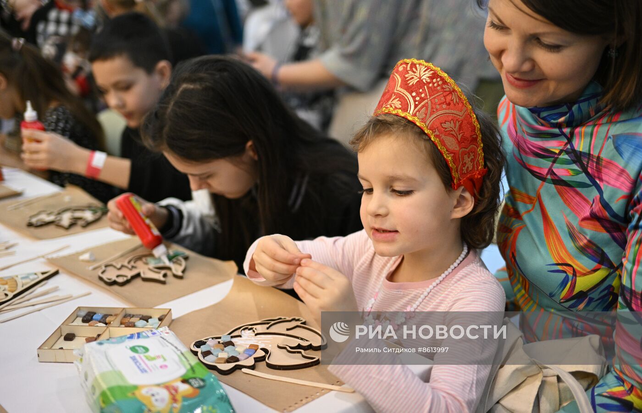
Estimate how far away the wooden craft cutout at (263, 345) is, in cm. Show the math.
Opposite edges: (190, 349), (321, 340)
Actual size: about 24.3 cm
Apparent size = sqrt((321 - 190)^2 + (349 - 340)^2) = 131 px
Focal length: about 570 px
Depth = focal length * actual size / apparent size = 570 * 24.3 / 131 = 105.7 cm
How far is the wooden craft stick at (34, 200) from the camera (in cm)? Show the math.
Opposite edges: (6, 209), (59, 191)
Actual size: about 18.0 cm
Apparent size = sqrt((59 - 6)^2 + (209 - 191)^2) = 56 px
Depth = focal length * actual size / apparent size = 570 * 18.0 / 56 = 183.2 cm
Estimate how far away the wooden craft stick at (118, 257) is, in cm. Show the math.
Opposite edges: (89, 269), (142, 245)
Actual size: about 15.1 cm
Apparent size = sqrt((142 - 89)^2 + (269 - 245)^2) = 58 px
Depth = focal length * actual size / apparent size = 570 * 15.1 / 58 = 148.4 cm
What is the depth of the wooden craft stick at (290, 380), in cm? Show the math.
Opposite edges: (241, 371), (353, 390)
Actual size: about 18.9 cm
Apparent size = sqrt((353 - 241)^2 + (390 - 371)^2) = 114 px
Depth = focal length * actual size / apparent size = 570 * 18.9 / 114 = 94.5 cm
